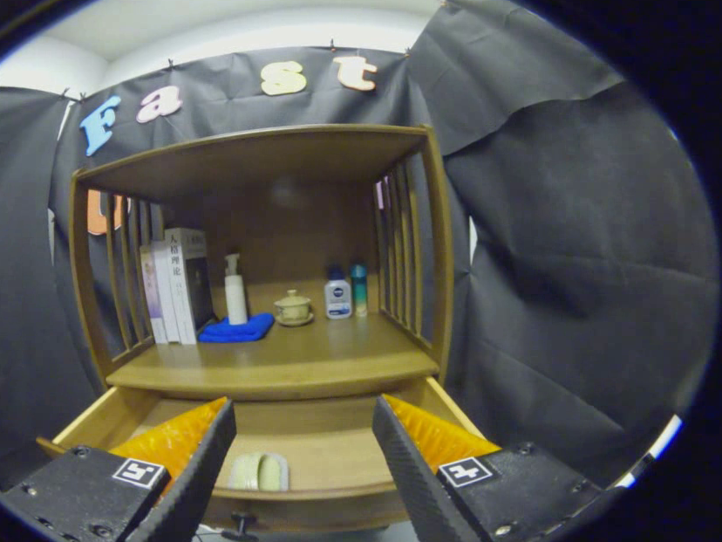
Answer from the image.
1. The back stand books @ 176,284 — depth? [cm] Roughly is fine. Just the number.
47
2. Give me the depth of the pulled-open wooden drawer @ 314,444. [cm] Roughly is fine. Just the number.
34
3. The countertop @ 301,357: less than 20 centimetres from camera? True or false?
false
